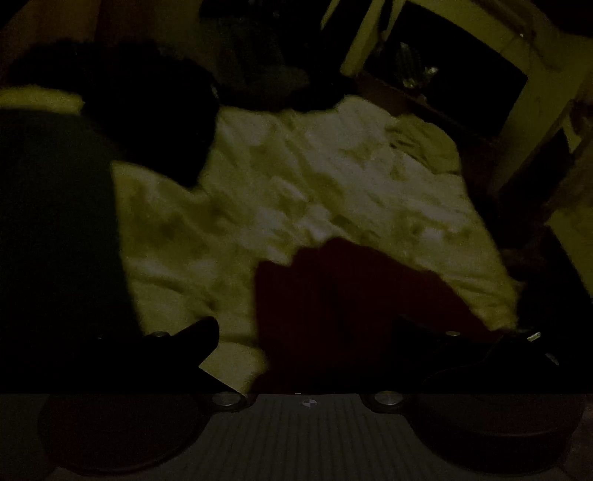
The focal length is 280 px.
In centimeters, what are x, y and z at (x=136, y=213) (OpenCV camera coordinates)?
(-16.8, -3.8, 23.5)

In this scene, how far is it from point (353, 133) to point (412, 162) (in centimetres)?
18.4

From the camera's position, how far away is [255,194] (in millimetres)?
417

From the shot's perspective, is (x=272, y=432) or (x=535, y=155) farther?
(x=535, y=155)

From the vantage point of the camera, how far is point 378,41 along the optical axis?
4.967 ft

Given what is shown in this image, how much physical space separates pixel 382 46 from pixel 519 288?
176.8 centimetres

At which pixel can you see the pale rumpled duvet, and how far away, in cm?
[296, 177], 46.0 cm

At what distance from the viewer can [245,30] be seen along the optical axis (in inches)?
21.23

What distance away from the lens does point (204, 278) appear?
275 mm

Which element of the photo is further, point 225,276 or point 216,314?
point 225,276

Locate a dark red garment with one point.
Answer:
(334, 295)

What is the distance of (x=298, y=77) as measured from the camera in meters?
0.631

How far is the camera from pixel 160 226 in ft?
0.834

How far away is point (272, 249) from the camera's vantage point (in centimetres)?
35.5

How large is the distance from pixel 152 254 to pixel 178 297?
0.171 feet

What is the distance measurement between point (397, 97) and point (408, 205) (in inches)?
58.03

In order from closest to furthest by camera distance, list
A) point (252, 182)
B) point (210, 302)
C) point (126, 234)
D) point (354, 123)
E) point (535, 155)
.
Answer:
point (126, 234), point (210, 302), point (252, 182), point (354, 123), point (535, 155)

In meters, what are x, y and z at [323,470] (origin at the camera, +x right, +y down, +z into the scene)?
(0.003, 0.041, 0.040)

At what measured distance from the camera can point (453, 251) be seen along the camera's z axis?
46.8cm
